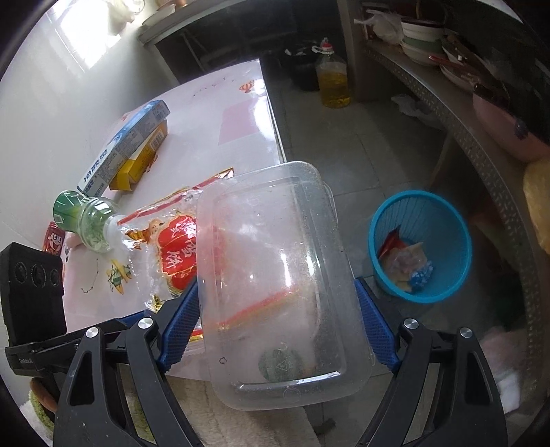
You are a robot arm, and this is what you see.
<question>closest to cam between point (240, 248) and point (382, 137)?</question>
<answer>Point (240, 248)</answer>
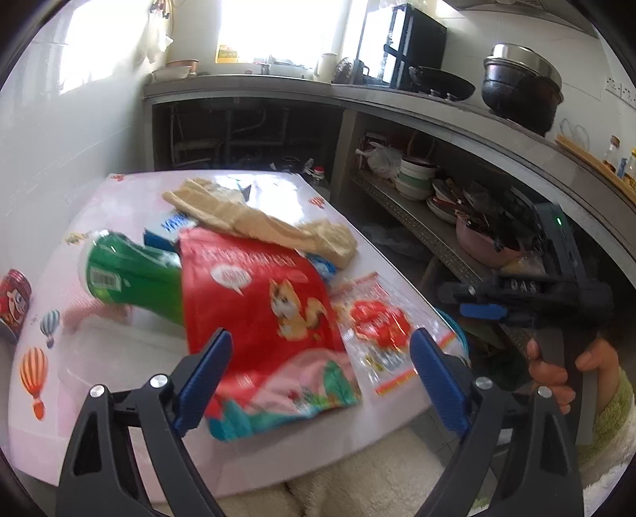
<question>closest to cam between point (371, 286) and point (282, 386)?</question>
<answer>Point (282, 386)</answer>
